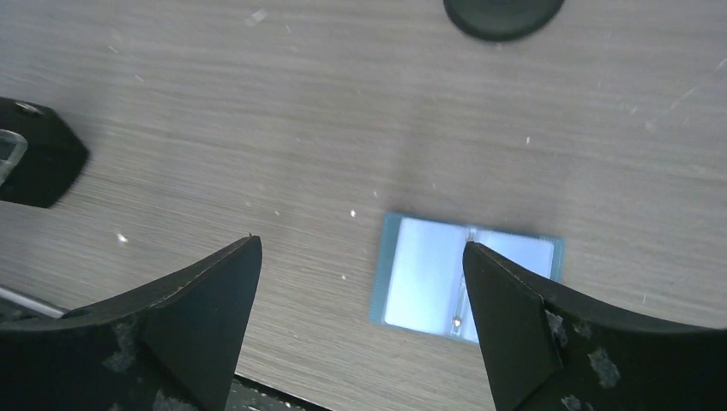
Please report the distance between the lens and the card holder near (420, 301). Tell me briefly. 32.4 centimeters.
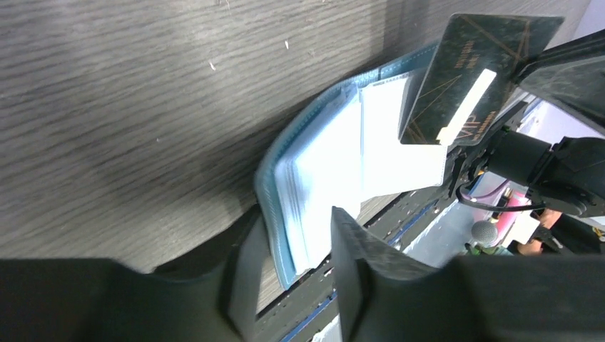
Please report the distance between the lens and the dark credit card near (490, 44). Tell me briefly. 14.7 centimeters.
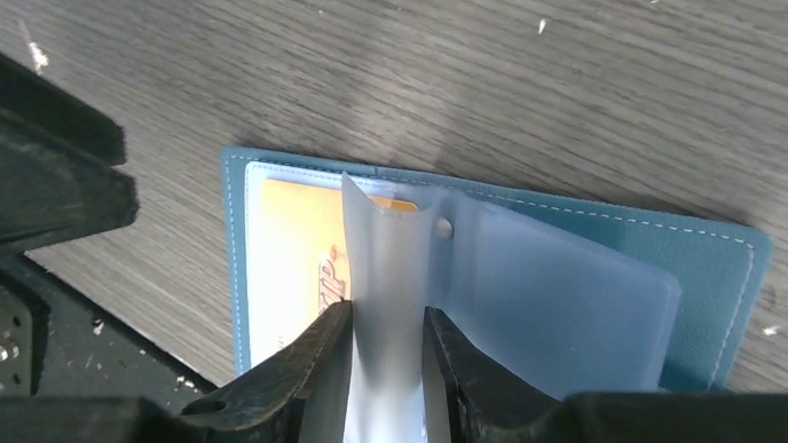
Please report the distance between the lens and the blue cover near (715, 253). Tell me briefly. 12.0 centimeters.
